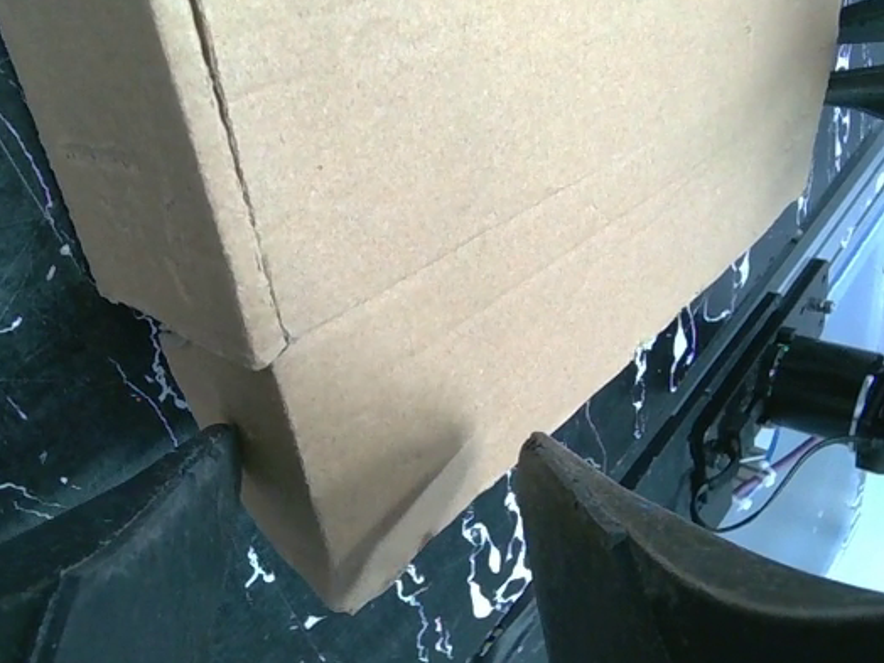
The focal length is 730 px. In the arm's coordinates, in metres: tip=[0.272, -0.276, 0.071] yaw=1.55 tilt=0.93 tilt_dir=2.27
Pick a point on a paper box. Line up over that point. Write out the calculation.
Paper box: at (446, 113)
Spot straight below the gripper: (376, 442)
Gap right in the image: about 0.006 m
Gap up in the image: about 0.064 m
Image right, in the arm's axes = (cos(yaw), sin(yaw)) = (cos(1.55), sin(1.55)) = (0.021, 1.000)
Image up, in the arm's axes = (-sin(yaw), cos(yaw)) = (-1.000, 0.021)
Move = gap right * image right + gap up * image up = 0.006 * (0.021, 1.000) + 0.064 * (-1.000, 0.021) = (-0.064, 0.007) m
New position = tip + move = (0.272, -0.276) + (-0.064, 0.007) = (0.208, -0.269) m
Distance to move = sqrt((-0.064)^2 + 0.007^2) = 0.064 m
Lined up to begin with (within 0.02 m)? 0.064 >= 0.02, so no
